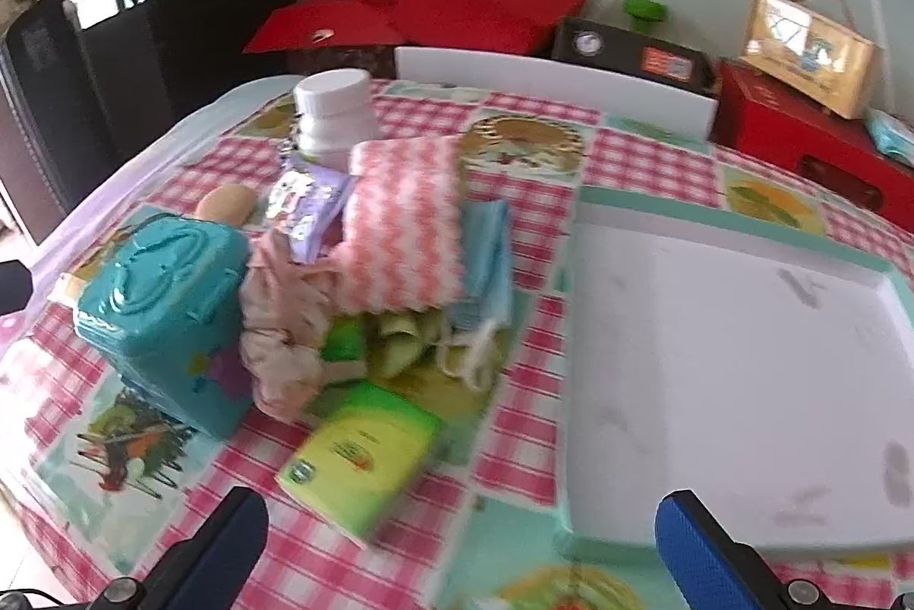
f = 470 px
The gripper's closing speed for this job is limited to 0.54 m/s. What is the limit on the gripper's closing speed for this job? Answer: 0.54 m/s
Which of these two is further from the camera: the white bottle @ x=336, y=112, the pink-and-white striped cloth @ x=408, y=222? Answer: the white bottle
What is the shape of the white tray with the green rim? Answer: Rectangular with rounded corners
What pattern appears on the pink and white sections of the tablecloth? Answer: A checked gingham pattern
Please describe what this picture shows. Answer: A gripper is positioned over a table with a patterned covering, on which a cluster of assorted items, including a teal container, a white bottle, a folded cloth and a green and yellow box, lies beside an empty white tray.
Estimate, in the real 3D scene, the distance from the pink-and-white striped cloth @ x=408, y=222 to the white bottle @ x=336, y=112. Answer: 11.1 centimeters
